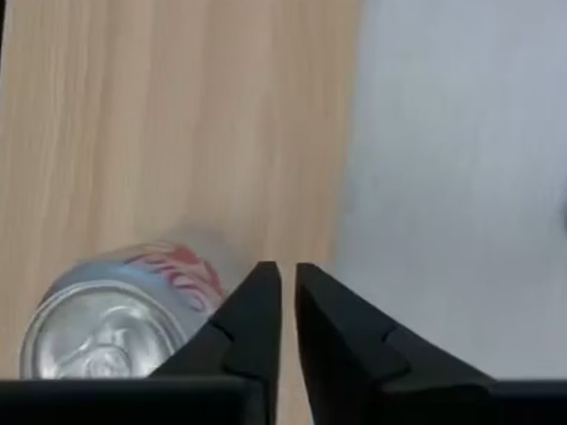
The estimated distance from the shelf at (x=164, y=106) to point (x=87, y=300) is 125 millimetres.
The camera is separated from the shelf at (x=164, y=106) by 250 millimetres.
The range from the camera to point (x=191, y=229) is 255 millimetres.
